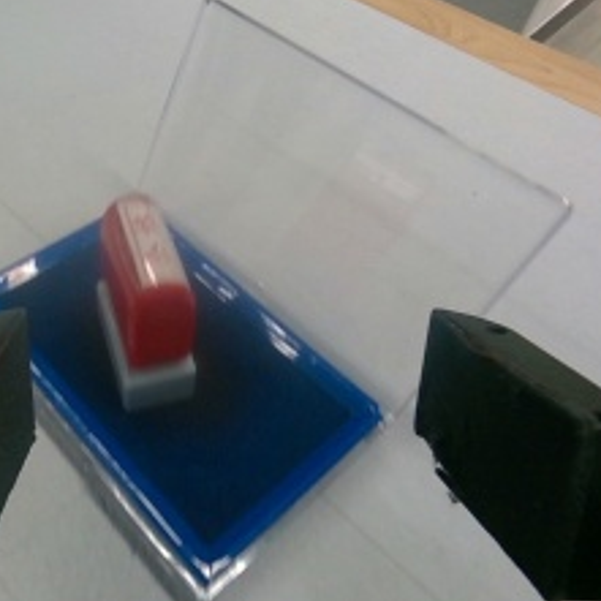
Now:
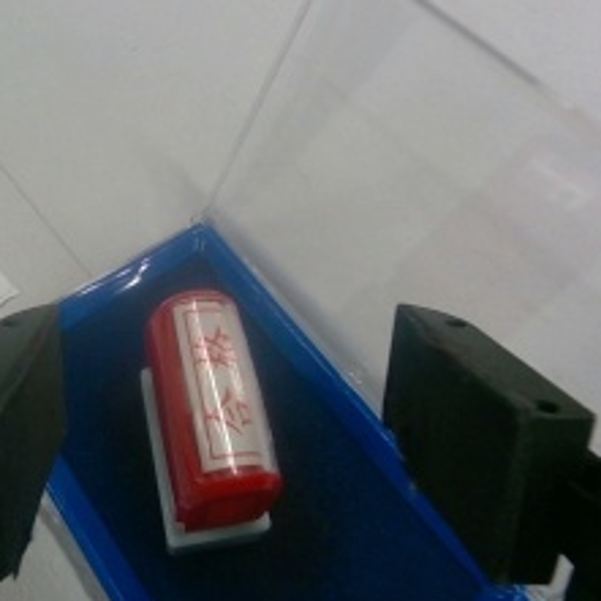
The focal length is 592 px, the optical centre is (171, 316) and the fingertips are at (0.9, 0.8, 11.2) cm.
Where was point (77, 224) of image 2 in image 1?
[37, 213]
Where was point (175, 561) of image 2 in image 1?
[133, 421]
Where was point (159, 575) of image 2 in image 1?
[121, 431]
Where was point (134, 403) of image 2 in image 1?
[93, 310]
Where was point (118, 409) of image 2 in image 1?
[81, 314]
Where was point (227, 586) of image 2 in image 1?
[172, 434]
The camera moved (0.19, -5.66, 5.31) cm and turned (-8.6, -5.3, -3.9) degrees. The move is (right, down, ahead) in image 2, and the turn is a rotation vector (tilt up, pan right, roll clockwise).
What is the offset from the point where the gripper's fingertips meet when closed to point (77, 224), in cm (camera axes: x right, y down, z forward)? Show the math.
Match in image 1: (37, 213)
Lens distortion: small
Without the rotation = (37, 213) rotated by (8.6, 5.3, 3.9) degrees = (100, 113)
Disparity in y = 113 - 224 = -111 px
Pixels from centre = 113 - 316 = -203 px
Depth = (focal length × move down - pixels from centre × move ahead) / disparity = (592 × (-5.66) - (-203) × 5.31) / (-111) = (-3350.72 - (-1077.93)) / (-111) = -2272.79 / (-111) = 20.5 cm
Right of the camera = (x - centre x) × depth / focal length = (77 - 171) × 20.5 / 592 = -3.3 cm
Down from the camera = (y - centre y) × depth / focal length = (224 - 316) × 20.5 / 592 = -3.2 cm
Offset = (right, down, depth) - fingertips = (-3.3, -3.2, 20.5) - (0.9, 0.8, 11.2) = (-4.2, -4.0, 9.3) cm
Between the fingers? no
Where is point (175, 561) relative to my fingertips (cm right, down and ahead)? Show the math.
Match in image 1: (133, 421)
Lens distortion: small
Without the rotation = (133, 421) rotated by (8.6, 5.3, 3.9) degrees = (184, 330)
Disparity in y = 330 - 561 = -231 px
Pixels from centre = 330 - 316 = 14 px
Depth = (focal length × move down - pixels from centre × move ahead) / disparity = (592 × (-5.66) - 14 × 5.31) / (-231) = (-3350.72 - 74.34) / (-231) = -3425.06 / (-231) = 14.8 cm
Right of the camera = (x - centre x) × depth / focal length = (175 - 171) × 14.8 / 592 = 0.1 cm
Down from the camera = (y - centre y) × depth / focal length = (561 - 316) × 14.8 / 592 = 6.1 cm
Offset = (right, down, depth) - fingertips = (0.1, 6.1, 14.8) - (0.9, 0.8, 11.2) = (-0.8, 5.3, 3.6) cm
Between the fingers? no
